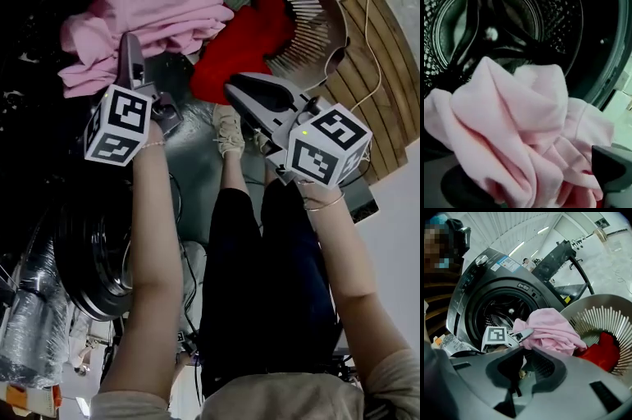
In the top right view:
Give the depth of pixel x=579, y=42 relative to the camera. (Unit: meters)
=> 0.171
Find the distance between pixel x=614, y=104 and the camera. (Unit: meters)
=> 2.027
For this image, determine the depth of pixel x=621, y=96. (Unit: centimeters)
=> 186.4
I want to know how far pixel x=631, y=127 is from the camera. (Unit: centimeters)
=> 137.0
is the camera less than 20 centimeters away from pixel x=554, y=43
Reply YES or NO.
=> NO
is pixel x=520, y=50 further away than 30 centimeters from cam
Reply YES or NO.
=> YES
